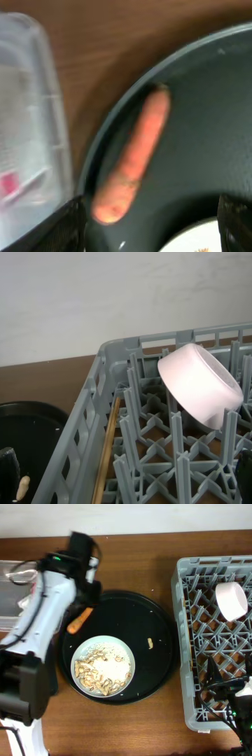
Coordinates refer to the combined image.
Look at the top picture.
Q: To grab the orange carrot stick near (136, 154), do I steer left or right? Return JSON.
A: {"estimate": "left"}
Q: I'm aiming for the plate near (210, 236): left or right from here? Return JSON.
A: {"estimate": "right"}
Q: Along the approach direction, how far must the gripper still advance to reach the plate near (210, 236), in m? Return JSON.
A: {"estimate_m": 0.073}
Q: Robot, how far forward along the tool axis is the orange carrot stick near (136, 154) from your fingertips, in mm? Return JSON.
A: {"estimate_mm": 91}
